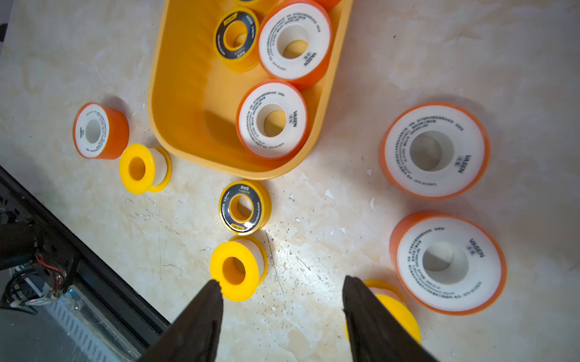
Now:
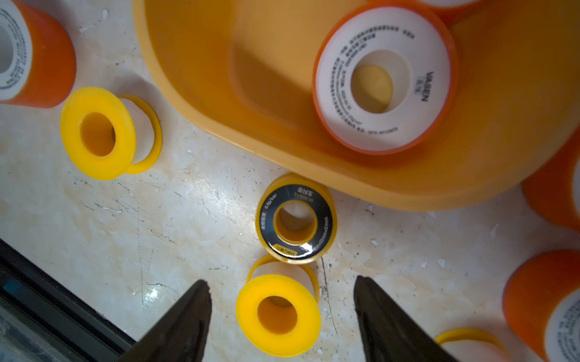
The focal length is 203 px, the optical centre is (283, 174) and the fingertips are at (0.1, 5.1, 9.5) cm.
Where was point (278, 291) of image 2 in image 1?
[232, 253]
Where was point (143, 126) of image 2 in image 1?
[160, 162]
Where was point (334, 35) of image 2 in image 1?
[245, 100]
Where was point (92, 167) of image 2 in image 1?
[133, 188]
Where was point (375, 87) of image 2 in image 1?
[280, 122]
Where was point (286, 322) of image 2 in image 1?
[240, 276]
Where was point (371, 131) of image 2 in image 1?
[270, 147]
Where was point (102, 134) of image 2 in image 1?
[139, 168]
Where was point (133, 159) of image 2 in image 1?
[154, 180]
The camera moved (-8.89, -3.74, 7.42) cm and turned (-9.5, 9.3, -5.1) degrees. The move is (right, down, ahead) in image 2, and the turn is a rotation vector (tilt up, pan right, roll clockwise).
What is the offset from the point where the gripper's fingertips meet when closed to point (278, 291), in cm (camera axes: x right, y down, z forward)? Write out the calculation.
Match in image 1: (232, 253)
Lens distortion: small
Without the rotation = (232, 253) rotated by (9.5, -9.3, 5.1) degrees = (193, 213)
Parallax in x = 193 - 278 = -85 px
Pixels from centre = 193 - 283 = -90 px
Depth = (focal length * move right - pixels from centre * move ahead) / parallax = (203 * (-8.89) - (-90) * 7.42) / (-85) = (-1804.67 - (-667.8)) / (-85) = -1136.87 / (-85) = 13.4 cm
Right of the camera: about -0.3 cm
Down from the camera: about 7.3 cm
Offset = (right, down, depth) - fingertips = (-0.3, 7.3, 13.4) - (0.1, 5.1, 9.5) = (-0.4, 2.2, 3.9) cm
Would the fingertips close on that exact spot? no
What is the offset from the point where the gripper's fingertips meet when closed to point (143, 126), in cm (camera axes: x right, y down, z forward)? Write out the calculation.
Match in image 1: (160, 162)
Lens distortion: small
Without the rotation = (160, 162) rotated by (9.5, -9.3, 5.1) degrees = (108, 109)
Parallax in x = 108 - 143 = -35 px
Pixels from centre = 108 - 283 = -175 px
Depth = (focal length * move right - pixels from centre * move ahead) / parallax = (203 * (-8.89) - (-175) * 7.42) / (-35) = (-1804.67 - (-1298.5)) / (-35) = -506.17 / (-35) = 14.5 cm
Right of the camera: about -9.9 cm
Down from the camera: about -3.1 cm
Offset = (right, down, depth) - fingertips = (-9.9, -3.1, 14.5) - (0.1, 5.1, 9.5) = (-10.0, -8.2, 5.0) cm
Would the fingertips close on that exact spot? no
